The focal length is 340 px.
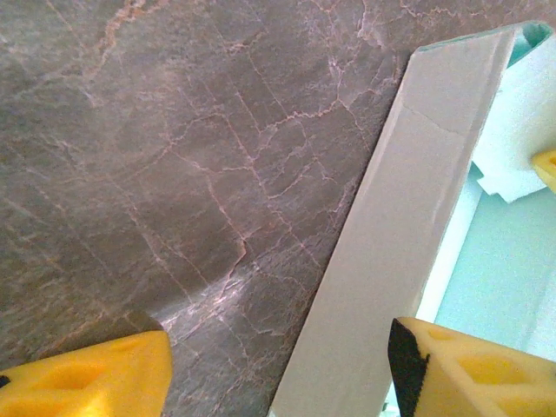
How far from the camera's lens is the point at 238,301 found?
0.107 meters

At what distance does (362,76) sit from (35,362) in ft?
0.407

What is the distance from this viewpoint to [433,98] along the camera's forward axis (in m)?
0.117

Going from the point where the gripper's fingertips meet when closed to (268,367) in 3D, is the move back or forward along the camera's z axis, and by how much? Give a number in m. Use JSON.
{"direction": "forward", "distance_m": 0.027}

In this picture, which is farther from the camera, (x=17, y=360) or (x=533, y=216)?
(x=533, y=216)

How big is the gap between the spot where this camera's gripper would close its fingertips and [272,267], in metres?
0.025

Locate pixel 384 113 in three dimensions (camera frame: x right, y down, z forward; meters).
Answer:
(0.043, -0.037, 0.131)

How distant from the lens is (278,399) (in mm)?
121

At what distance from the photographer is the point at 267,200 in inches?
4.18

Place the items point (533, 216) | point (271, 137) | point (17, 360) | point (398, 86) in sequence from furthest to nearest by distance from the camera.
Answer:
point (533, 216), point (398, 86), point (271, 137), point (17, 360)

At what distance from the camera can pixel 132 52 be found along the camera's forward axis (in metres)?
0.076

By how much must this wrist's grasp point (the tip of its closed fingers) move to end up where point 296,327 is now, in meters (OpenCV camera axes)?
(0.007, 0.009, 0.032)

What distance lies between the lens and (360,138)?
0.125 metres

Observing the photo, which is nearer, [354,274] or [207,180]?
[207,180]

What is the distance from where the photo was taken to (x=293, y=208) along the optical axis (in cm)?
11.3

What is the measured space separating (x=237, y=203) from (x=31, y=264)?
0.051 m

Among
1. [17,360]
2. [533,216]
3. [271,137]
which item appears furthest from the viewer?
[533,216]

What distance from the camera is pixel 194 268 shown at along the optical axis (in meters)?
0.096

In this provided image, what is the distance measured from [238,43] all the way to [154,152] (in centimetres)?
3.7

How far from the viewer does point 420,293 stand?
10.1cm

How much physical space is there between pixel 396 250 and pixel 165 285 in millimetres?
71

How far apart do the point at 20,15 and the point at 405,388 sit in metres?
0.114

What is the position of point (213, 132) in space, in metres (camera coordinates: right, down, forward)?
(-0.016, -0.021, 0.091)

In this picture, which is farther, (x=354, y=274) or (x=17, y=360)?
(x=354, y=274)

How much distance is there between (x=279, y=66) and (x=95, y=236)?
0.068 meters

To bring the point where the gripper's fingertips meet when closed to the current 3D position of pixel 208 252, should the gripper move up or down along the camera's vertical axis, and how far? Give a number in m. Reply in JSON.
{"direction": "up", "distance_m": 0.022}

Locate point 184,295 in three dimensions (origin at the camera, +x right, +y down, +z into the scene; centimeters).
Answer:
(-2.5, 2.4, 9.6)
